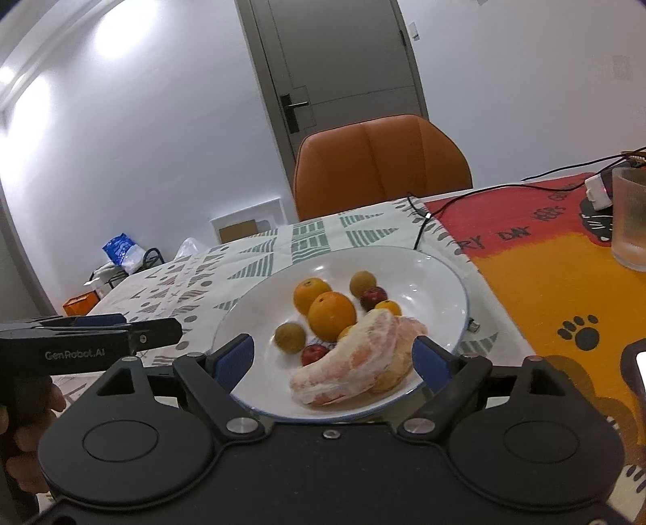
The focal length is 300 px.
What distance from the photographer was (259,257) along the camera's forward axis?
448 mm

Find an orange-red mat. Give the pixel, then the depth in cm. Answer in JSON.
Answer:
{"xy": [557, 283], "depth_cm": 23.4}

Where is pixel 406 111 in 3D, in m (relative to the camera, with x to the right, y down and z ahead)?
(0.417, -0.873, 1.495)

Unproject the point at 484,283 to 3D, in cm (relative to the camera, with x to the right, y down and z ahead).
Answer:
(13.4, 1.4, 24.0)

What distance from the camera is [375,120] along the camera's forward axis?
0.781m

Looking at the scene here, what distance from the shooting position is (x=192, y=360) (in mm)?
85

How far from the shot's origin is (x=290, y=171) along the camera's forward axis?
1.632 metres

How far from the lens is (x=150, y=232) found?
173.6 centimetres

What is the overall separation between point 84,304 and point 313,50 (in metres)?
2.424

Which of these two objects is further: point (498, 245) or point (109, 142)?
point (109, 142)

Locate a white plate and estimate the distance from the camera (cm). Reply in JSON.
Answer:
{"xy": [436, 279], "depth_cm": 23.9}

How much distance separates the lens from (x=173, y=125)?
1.459m

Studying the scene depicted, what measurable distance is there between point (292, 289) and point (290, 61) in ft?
5.122

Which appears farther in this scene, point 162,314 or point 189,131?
point 189,131

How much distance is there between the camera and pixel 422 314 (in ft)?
0.763

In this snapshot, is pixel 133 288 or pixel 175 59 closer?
pixel 133 288

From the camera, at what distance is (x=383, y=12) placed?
4.016 feet

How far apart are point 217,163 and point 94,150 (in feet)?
3.190

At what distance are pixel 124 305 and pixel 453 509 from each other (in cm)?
56.3
